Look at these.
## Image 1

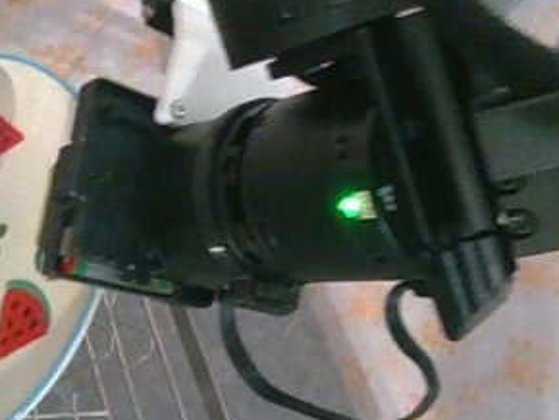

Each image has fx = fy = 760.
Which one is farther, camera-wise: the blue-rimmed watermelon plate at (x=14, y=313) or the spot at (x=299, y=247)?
The blue-rimmed watermelon plate at (x=14, y=313)

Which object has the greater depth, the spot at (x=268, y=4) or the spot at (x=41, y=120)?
The spot at (x=41, y=120)

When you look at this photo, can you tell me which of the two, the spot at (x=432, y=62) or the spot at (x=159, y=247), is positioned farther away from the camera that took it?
The spot at (x=159, y=247)

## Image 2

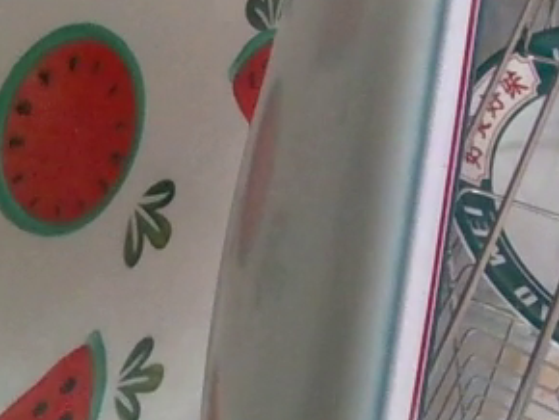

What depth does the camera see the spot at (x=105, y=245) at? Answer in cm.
16 cm

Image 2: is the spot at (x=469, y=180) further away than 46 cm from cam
No

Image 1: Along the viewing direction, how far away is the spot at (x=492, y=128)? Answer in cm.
16 cm

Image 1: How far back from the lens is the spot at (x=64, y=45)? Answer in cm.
67 cm

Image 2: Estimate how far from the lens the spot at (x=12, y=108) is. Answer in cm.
13 cm

